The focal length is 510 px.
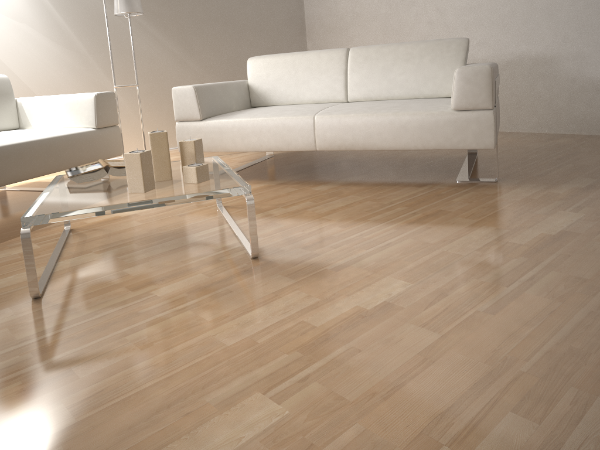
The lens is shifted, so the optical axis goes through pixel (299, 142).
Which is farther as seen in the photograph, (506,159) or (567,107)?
(567,107)

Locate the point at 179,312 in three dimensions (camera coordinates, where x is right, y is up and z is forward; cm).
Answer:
(-32, -46, 138)

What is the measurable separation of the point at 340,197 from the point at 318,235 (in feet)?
1.86

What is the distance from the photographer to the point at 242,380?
1.05 m

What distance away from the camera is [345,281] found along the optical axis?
150 cm

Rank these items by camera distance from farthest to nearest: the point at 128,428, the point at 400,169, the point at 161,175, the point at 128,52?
the point at 128,52 → the point at 400,169 → the point at 161,175 → the point at 128,428

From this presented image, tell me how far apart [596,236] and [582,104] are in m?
2.34

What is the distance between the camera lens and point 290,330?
4.06 feet

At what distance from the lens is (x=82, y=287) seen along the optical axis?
5.25ft

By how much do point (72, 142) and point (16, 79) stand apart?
54.3 inches

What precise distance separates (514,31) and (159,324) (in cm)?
360

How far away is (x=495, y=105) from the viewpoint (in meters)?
2.55

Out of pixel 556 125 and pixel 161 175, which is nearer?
pixel 161 175

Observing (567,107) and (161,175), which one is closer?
(161,175)

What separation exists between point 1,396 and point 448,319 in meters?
0.99

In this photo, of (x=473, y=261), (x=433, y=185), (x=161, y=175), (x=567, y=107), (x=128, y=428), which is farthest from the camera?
(x=567, y=107)

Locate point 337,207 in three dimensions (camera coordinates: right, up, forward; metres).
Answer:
(0.17, -0.29, 2.30)

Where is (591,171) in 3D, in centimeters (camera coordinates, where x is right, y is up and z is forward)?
(147, -15, 259)

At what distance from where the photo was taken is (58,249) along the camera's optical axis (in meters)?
1.96

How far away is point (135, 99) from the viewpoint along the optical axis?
437cm

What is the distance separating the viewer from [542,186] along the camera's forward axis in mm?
2382

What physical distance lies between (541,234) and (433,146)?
0.79 m

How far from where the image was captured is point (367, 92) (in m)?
3.17
